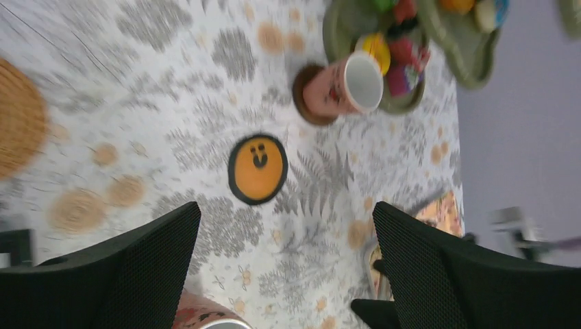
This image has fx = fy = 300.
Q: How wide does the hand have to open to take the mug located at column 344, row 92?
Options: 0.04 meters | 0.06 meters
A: 0.06 meters
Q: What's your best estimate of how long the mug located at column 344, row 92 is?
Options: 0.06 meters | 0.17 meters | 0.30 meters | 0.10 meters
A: 0.10 meters
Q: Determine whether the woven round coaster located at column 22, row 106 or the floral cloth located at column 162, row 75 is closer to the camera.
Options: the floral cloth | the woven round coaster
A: the woven round coaster
